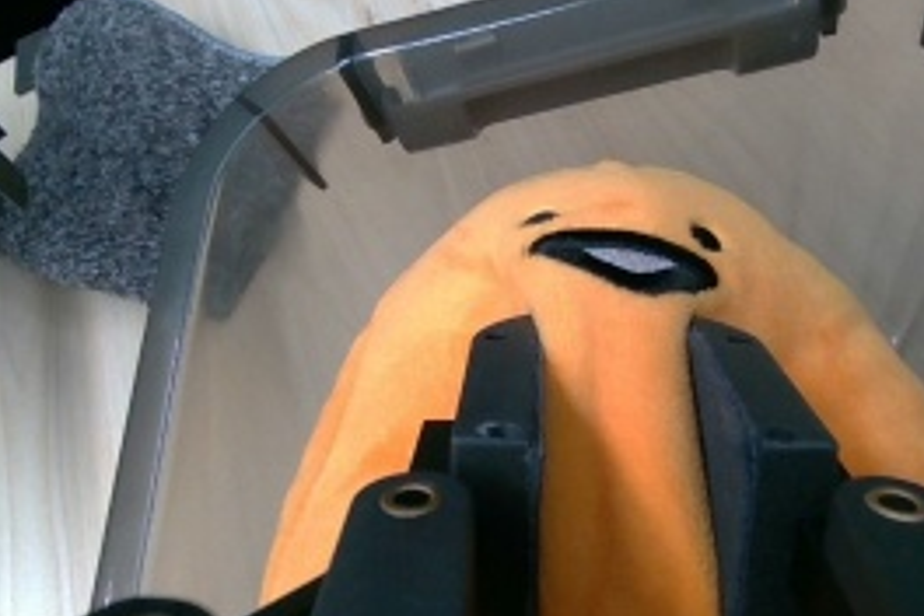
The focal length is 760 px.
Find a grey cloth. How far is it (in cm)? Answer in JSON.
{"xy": [141, 78], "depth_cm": 31.4}
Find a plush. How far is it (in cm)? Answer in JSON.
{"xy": [610, 246], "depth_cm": 11.6}
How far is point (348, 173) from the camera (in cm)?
16.8
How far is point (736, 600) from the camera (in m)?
0.076
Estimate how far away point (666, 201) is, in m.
0.134
